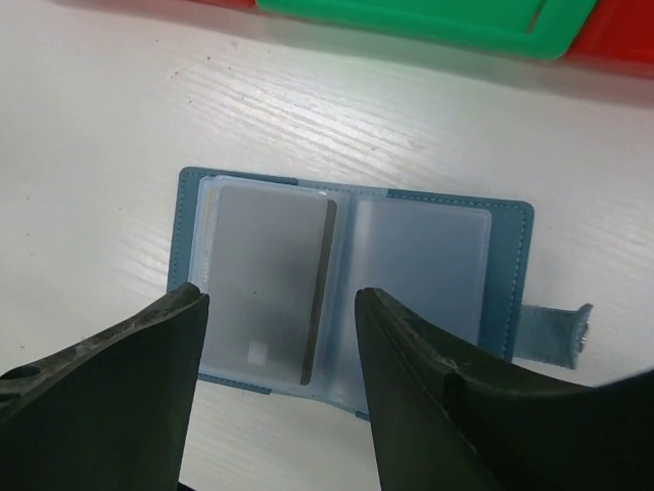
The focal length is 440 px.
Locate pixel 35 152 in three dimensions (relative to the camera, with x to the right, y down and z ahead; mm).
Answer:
(-154, -49, 217)

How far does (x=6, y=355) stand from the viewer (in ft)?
0.74

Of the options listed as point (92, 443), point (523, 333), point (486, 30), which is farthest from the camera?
point (523, 333)

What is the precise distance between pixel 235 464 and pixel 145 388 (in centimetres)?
15.7

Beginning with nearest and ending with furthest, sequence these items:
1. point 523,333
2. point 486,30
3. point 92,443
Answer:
point 92,443
point 486,30
point 523,333

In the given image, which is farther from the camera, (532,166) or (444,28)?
(532,166)

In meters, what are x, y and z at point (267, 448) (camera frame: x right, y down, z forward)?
(-0.030, 0.101, 0.218)

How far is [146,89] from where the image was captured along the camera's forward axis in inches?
8.30

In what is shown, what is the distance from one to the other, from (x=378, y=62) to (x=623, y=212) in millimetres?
124

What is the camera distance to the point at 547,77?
0.649ft

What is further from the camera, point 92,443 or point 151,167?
point 151,167

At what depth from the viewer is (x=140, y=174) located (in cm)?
21.4

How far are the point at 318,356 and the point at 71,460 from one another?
15.0cm

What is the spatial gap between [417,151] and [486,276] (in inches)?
2.47

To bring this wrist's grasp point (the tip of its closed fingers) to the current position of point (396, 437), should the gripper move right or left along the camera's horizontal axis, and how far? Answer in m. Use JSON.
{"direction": "right", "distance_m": 0.032}

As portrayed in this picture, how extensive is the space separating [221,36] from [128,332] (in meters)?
0.17

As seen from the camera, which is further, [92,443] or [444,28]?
[444,28]

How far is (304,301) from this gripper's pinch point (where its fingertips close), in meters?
0.06

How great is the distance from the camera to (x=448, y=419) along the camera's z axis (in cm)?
7.1

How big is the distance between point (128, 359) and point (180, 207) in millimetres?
142

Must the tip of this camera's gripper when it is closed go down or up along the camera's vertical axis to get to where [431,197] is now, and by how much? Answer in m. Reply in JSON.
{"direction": "up", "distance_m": 0.039}

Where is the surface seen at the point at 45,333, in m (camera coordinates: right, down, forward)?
(-0.152, 0.048, 0.223)

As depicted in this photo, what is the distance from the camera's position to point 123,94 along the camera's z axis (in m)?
0.21

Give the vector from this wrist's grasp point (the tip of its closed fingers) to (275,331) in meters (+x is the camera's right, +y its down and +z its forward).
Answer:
(-0.008, 0.023, 0.056)

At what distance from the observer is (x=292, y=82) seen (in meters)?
0.21

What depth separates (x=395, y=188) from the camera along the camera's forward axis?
8.02 inches

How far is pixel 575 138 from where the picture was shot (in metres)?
0.20
